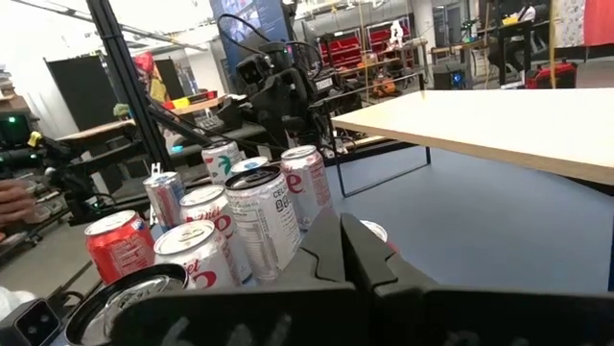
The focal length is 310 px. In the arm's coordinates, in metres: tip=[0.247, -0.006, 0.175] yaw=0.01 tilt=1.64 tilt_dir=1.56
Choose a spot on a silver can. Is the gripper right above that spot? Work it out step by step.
Silver can: at (256, 187)
Going straight down, the gripper lands: below the image
Error right in the image ≈ -0.066 m
Error up in the image ≈ 0.158 m
Image right, in the arm's axes = (cos(yaw), sin(yaw)) = (cos(0.01), sin(0.01)) = (1.000, 0.010)
Image up, in the arm's axes = (-sin(yaw), cos(yaw)) = (-0.010, 1.000)
Move = error right × image right + error up × image up = -0.066 × (1.000, 0.010) + 0.158 × (-0.010, 1.000) = (-0.068, 0.157) m
New position = tip + move = (0.247, -0.006) + (-0.068, 0.157) = (0.179, 0.151) m
Distance to move = √((-0.068)² + 0.157²) = 0.171 m
Lined up (within 0.02 m)? 0.171 ≥ 0.02, so no
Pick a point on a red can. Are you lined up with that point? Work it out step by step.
Red can: at (120, 241)
Going straight down, the gripper lands: below the image
Error right in the image ≈ -0.249 m
Error up in the image ≈ 0.212 m
Image right, in the arm's axes = (cos(yaw), sin(yaw)) = (cos(0.01), sin(0.01)) = (1.000, 0.010)
Image up, in the arm's axes = (-sin(yaw), cos(yaw)) = (-0.010, 1.000)
Move = error right × image right + error up × image up = -0.249 × (1.000, 0.010) + 0.212 × (-0.010, 1.000) = (-0.251, 0.210) m
New position = tip + move = (0.247, -0.006) + (-0.251, 0.210) = (-0.004, 0.204) m
Distance to move = √((-0.251)² + 0.210²) = 0.327 m
Lined up (within 0.02 m)? 0.327 ≥ 0.02, so no
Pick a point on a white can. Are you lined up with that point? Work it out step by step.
White can: at (190, 246)
Going straight down, the gripper lands: below the image
Error right in the image ≈ -0.131 m
Error up in the image ≈ 0.136 m
Image right, in the arm's axes = (cos(yaw), sin(yaw)) = (cos(0.01), sin(0.01)) = (1.000, 0.010)
Image up, in the arm's axes = (-sin(yaw), cos(yaw)) = (-0.010, 1.000)
Move = error right × image right + error up × image up = -0.131 × (1.000, 0.010) + 0.136 × (-0.010, 1.000) = (-0.132, 0.135) m
New position = tip + move = (0.247, -0.006) + (-0.132, 0.135) = (0.115, 0.129) m
Distance to move = √((-0.132)² + 0.135²) = 0.189 m
Lined up (within 0.02 m)? 0.189 ≥ 0.02, so no
